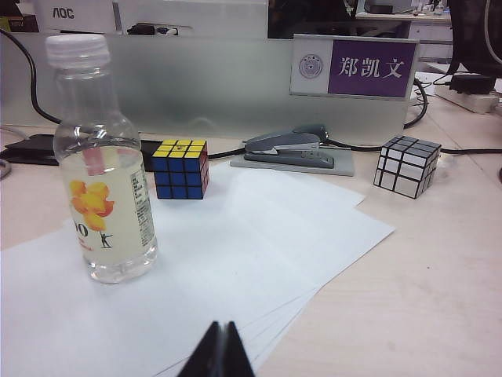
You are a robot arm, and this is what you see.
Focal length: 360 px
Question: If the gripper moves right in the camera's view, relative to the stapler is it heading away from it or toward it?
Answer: toward it

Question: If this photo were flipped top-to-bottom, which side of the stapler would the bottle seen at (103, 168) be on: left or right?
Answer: left

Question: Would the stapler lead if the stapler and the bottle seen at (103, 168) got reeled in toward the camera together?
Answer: no

